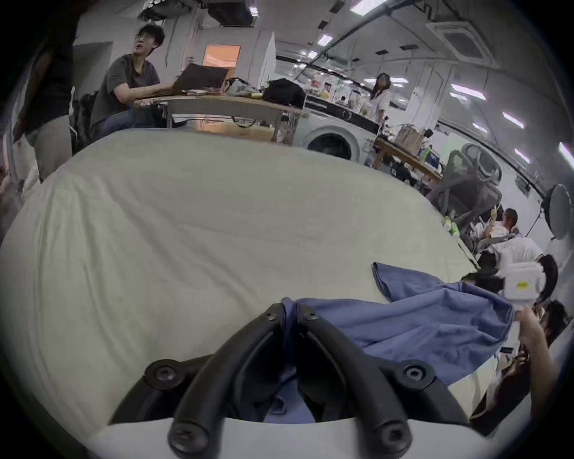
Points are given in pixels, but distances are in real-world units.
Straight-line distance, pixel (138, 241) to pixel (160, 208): 0.08 metres.
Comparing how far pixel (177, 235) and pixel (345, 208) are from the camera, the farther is pixel (345, 208).
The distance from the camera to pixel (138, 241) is 0.19 metres.
